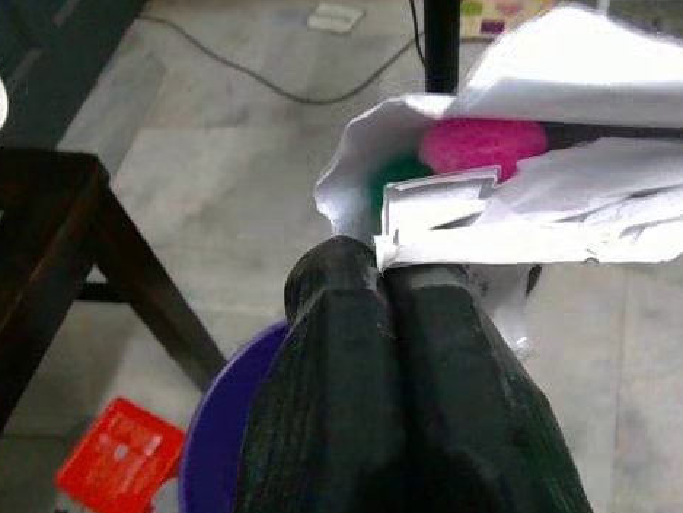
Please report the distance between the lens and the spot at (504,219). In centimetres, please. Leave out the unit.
9.2
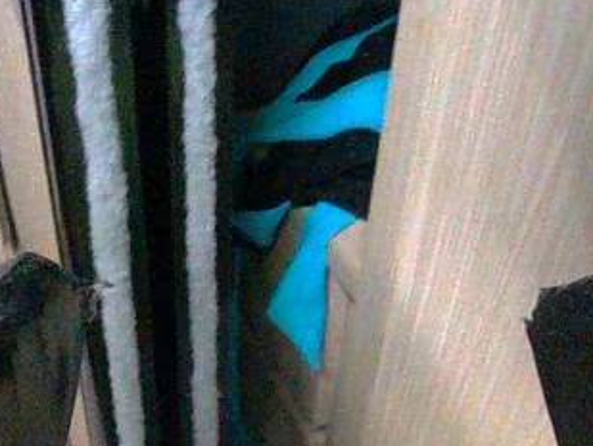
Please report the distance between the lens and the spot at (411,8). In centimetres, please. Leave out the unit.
31.7
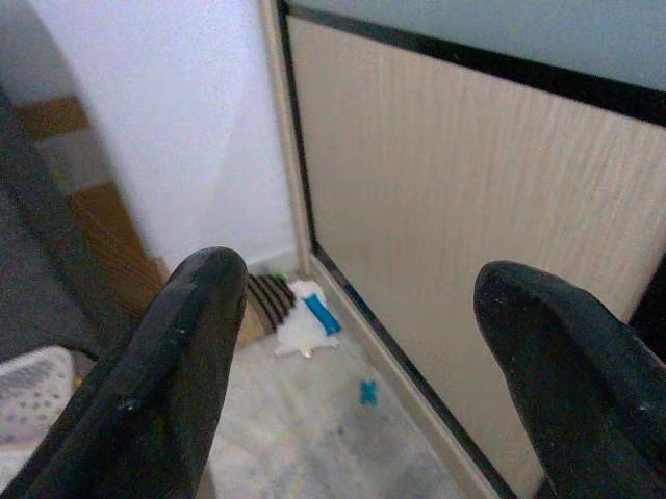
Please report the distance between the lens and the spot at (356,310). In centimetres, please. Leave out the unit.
104.1
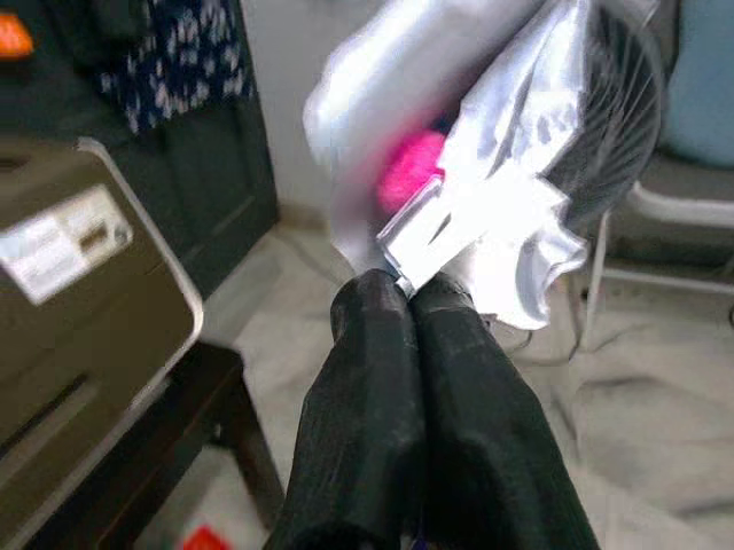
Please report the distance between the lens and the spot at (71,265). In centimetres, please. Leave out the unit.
35.8
